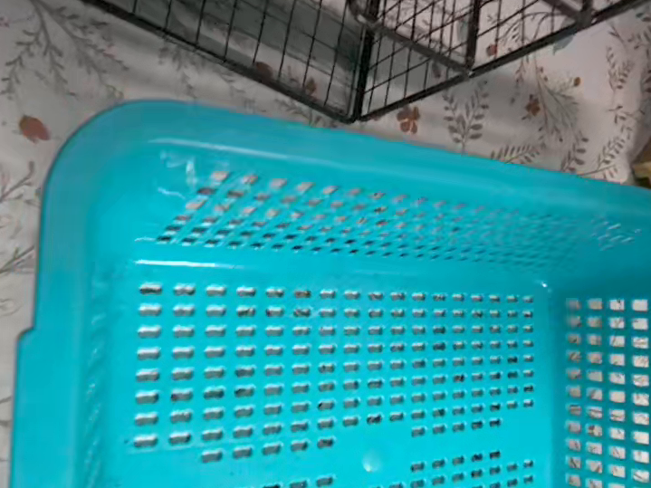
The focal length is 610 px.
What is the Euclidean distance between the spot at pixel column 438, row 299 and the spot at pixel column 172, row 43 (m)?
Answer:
Around 0.198 m.
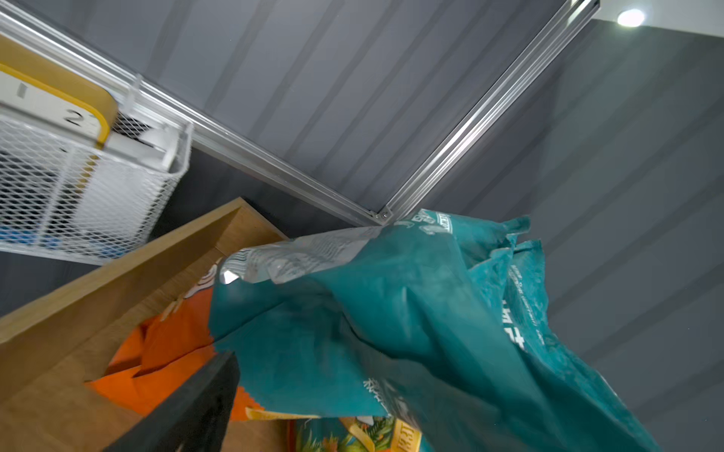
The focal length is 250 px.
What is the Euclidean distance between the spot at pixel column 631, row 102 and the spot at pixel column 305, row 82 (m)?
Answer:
Around 0.453 m.
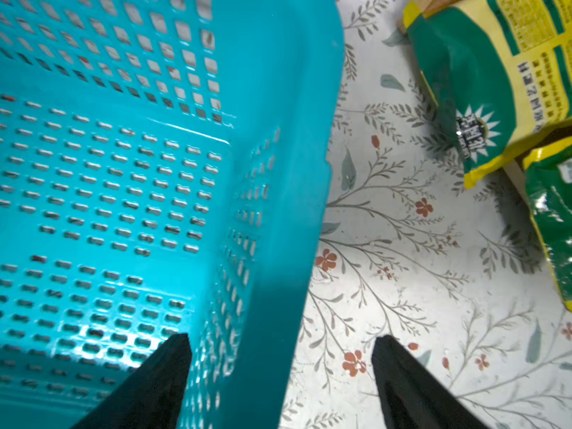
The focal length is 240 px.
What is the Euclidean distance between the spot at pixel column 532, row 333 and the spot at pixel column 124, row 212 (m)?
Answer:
Around 0.330 m.
